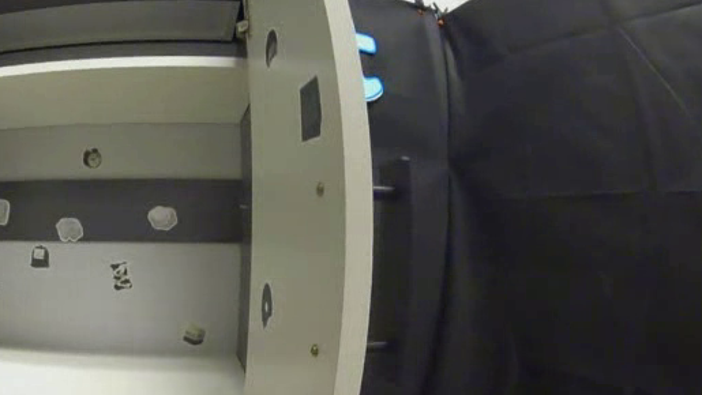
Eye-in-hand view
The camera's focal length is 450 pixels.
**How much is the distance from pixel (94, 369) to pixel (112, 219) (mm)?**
284mm

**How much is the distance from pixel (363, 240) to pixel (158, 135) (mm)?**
572mm

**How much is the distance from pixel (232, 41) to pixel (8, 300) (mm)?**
671mm

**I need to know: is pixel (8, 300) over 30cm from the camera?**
yes

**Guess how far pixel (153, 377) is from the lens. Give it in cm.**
47.1cm

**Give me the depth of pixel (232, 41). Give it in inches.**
29.4in

